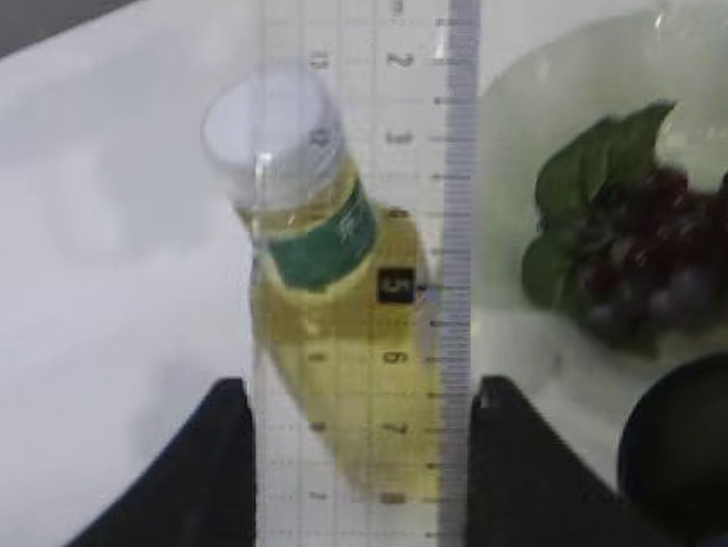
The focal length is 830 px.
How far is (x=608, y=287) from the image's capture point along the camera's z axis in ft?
1.232

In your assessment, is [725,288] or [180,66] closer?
[725,288]

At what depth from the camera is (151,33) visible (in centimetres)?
64.9

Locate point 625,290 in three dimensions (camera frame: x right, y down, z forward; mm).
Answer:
(114, 7, 365)

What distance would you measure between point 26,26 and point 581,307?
93.5 centimetres

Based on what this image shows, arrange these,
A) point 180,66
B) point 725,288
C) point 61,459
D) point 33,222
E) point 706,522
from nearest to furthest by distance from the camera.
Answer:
point 706,522 → point 725,288 → point 61,459 → point 33,222 → point 180,66

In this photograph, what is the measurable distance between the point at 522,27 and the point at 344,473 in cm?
47.1

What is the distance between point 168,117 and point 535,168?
0.904 feet

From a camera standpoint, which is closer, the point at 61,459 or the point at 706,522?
the point at 706,522

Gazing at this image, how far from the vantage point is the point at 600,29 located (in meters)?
0.435

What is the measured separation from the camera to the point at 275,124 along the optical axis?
115 millimetres

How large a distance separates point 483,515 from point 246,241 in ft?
1.316

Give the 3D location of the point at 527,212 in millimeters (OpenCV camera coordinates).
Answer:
(83, -31, 421)

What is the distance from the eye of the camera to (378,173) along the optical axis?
0.115 m

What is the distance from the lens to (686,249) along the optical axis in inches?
13.49

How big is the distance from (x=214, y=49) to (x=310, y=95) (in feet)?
1.744

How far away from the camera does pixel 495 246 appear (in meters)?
0.403

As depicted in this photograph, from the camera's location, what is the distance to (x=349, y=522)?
0.405ft

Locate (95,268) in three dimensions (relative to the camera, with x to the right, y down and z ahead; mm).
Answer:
(-165, -3, 514)

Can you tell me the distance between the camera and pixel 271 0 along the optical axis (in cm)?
11.5

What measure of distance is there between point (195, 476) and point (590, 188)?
34.4cm

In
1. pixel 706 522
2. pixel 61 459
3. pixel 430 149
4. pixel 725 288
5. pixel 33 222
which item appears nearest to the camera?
pixel 430 149

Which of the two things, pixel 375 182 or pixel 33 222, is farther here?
pixel 33 222
